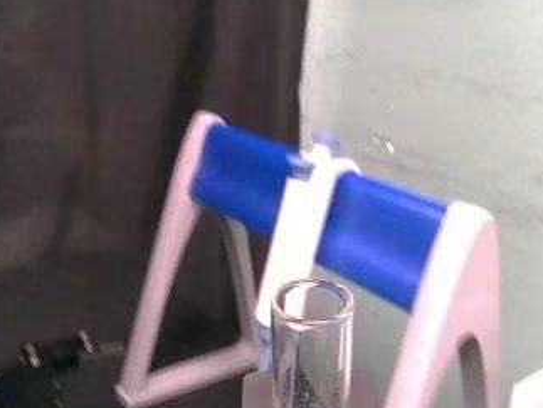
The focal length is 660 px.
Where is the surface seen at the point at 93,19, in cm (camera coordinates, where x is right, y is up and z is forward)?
(-22.8, 23.7, 83.3)

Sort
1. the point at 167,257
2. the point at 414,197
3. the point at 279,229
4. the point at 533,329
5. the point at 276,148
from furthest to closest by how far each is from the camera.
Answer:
the point at 533,329 → the point at 167,257 → the point at 276,148 → the point at 279,229 → the point at 414,197

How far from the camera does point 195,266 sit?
40.04 inches

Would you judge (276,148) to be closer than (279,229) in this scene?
No

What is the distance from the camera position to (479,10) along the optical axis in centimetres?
78.8

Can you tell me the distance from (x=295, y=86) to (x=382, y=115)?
13.6cm

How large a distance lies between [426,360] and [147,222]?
653 millimetres

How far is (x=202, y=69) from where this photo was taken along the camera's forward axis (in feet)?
3.04

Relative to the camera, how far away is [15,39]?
78.4 centimetres

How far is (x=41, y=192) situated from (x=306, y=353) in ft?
2.65

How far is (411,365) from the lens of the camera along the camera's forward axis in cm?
39.4

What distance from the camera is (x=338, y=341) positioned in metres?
0.14

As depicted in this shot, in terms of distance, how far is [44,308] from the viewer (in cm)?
78.8

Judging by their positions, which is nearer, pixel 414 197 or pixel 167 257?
pixel 414 197

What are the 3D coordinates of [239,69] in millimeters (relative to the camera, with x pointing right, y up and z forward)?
(-45, 190, 929)

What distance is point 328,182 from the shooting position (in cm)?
44.5

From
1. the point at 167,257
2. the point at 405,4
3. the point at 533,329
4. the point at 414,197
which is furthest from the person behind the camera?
the point at 405,4

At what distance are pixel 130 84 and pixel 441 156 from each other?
42.5 cm

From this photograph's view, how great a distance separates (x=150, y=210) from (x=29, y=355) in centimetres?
51.1

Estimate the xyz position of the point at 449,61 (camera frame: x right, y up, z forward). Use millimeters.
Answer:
(223, 180, 828)

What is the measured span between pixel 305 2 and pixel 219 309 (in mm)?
478

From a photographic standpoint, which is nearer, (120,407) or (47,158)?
(120,407)

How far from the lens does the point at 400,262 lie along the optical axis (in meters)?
0.41
